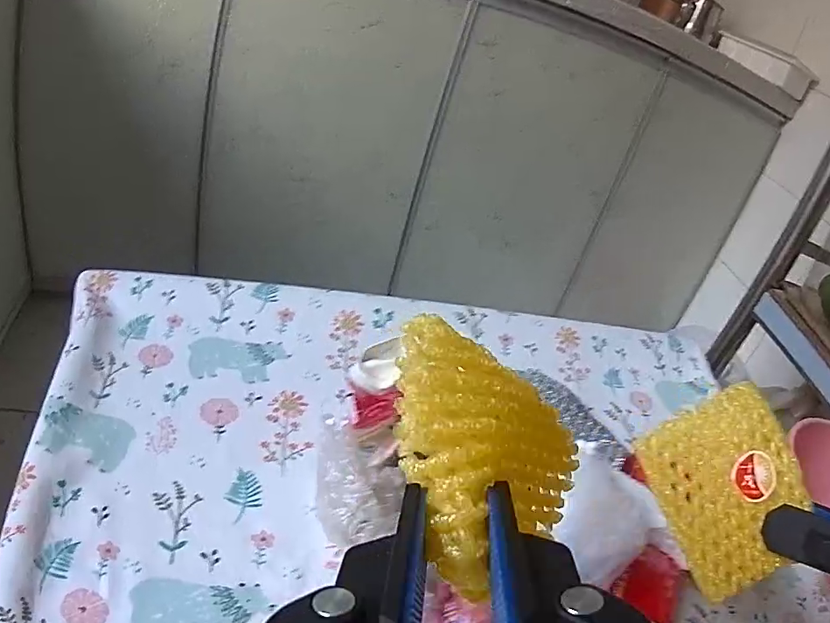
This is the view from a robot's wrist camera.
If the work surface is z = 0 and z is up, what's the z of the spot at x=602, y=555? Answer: Its height is 0.037m.
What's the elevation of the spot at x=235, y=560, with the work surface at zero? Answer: It's 0.000m up.
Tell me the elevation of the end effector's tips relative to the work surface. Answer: I'd estimate 0.127m.
